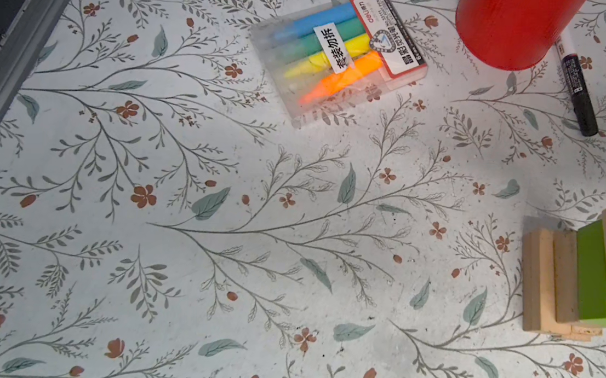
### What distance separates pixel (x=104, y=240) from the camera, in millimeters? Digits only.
322

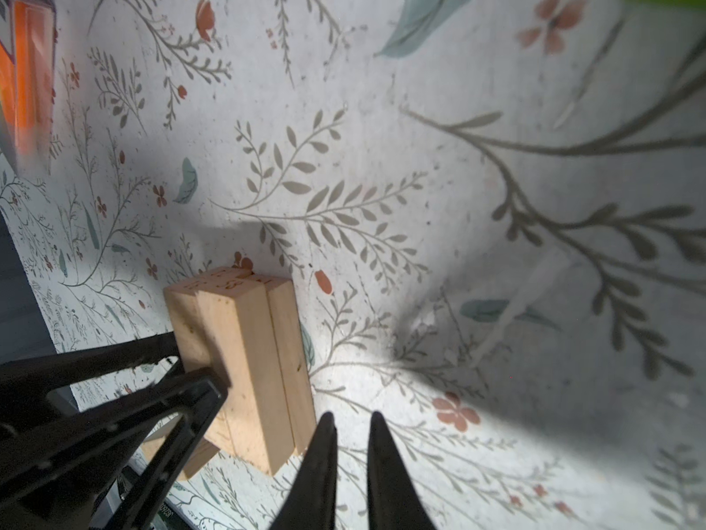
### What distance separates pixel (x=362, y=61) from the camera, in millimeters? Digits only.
84

